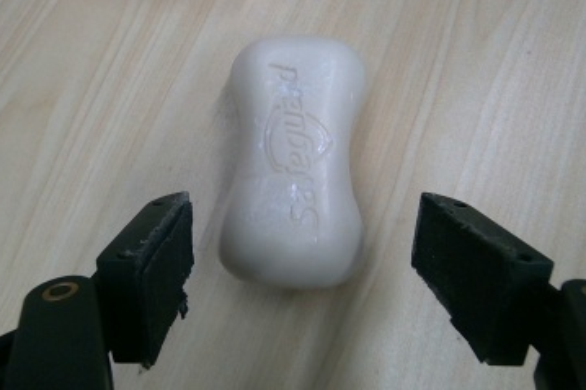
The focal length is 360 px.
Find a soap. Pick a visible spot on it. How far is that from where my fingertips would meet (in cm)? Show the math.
Where the fingertips would meet: at (302, 217), depth ≈ 11.4 cm
Soap: at (297, 157), depth ≈ 11.6 cm
Forward = object depth - fingertip depth = 11.6 - 11.4 = 0.2 cm
Right of the fingertips ≈ -0.1 cm
Down from the fingertips ≈ -2.0 cm
Distance = √(forward² + right² + down²) = √(0.2² + (-0.1)² + (-2.0)²) = 2.0 cm
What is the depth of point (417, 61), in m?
0.152
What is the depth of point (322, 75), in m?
0.123
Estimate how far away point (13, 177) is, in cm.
15.5
